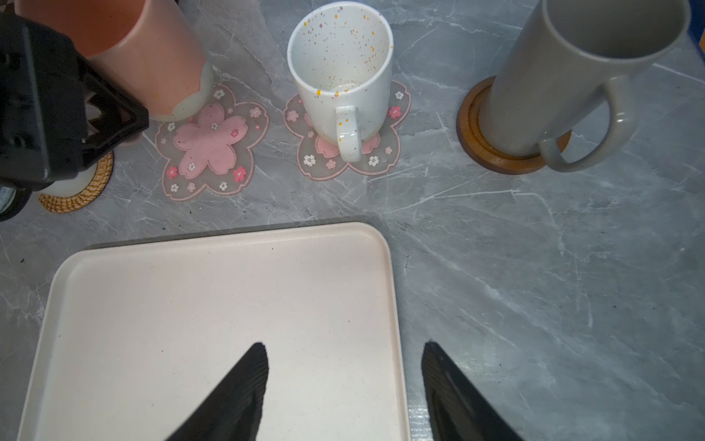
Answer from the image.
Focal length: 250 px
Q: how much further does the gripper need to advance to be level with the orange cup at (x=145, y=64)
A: 5.4 in
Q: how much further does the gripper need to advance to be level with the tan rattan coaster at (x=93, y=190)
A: 9.3 in
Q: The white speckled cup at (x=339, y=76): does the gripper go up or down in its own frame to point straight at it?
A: up
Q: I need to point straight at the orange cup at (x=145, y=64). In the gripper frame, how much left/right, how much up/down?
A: left: 5.3 in, up: 3.8 in
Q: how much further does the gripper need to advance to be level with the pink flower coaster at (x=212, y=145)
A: 10.1 in
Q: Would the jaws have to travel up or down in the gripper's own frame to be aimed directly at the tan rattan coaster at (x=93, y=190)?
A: down
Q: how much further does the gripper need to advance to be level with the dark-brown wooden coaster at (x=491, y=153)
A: 7.6 in
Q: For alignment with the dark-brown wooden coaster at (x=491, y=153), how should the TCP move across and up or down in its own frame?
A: right: 6.1 in, up: 1.0 in
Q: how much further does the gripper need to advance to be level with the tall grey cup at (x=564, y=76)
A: 4.8 in
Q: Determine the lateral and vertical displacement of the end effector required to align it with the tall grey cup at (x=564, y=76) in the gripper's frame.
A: right: 5.9 in, up: 3.5 in
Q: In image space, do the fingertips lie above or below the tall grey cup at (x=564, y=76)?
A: below
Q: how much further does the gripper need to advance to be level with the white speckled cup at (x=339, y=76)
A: 10.2 in
